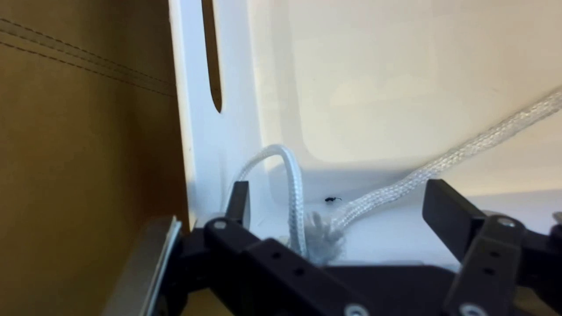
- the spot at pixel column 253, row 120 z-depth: 12 in.
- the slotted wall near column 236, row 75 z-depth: 11 in.
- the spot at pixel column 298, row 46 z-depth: 12 in.
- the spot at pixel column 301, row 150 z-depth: 12 in.
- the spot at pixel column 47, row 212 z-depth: 6 in.
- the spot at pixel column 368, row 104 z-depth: 12 in.
